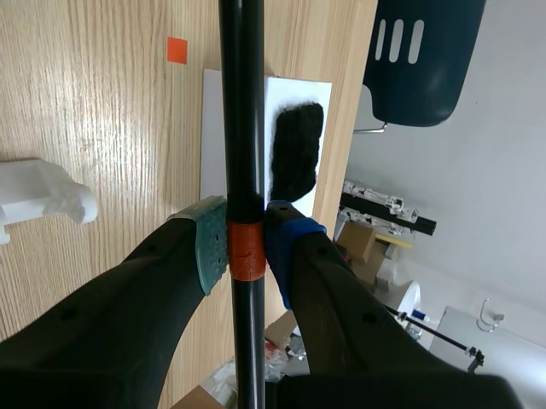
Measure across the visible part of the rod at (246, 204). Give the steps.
Actual span ≈ 1.2 cm
Endpoints: (227, 204), (262, 204)
Span in pixels = 262 − 227 = 35 px
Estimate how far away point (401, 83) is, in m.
0.95
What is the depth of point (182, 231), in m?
0.09
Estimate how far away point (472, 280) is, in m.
2.11
